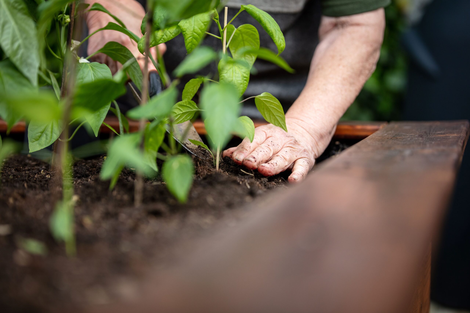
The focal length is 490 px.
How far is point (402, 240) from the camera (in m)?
0.492
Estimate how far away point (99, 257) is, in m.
0.506
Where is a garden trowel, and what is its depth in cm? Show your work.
Location: (180, 128)
Opposite edges: (148, 74), (205, 159)
Size in the image = √((205 − 148)² + (159 − 74)²) = 102 px
Actual size ≈ 19.1 cm
Distance = focal length × actual size / size in the image = 490 × 19.1 / 102 = 91.8 cm
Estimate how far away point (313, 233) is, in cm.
49.7
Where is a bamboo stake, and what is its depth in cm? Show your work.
Location: (223, 51)
Opposite edges: (216, 168), (226, 6)
Size in the image = √((226 − 216)² + (168 − 6)²) = 162 px
Actual size ≈ 24.9 cm
Distance = focal length × actual size / size in the image = 490 × 24.9 / 162 = 75.3 cm
